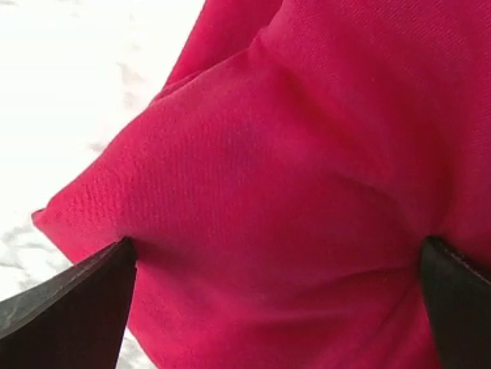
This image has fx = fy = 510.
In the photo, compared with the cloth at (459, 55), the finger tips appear lower.
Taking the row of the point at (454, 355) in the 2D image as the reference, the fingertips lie above it.
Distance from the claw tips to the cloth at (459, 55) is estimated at 7.4 centimeters.
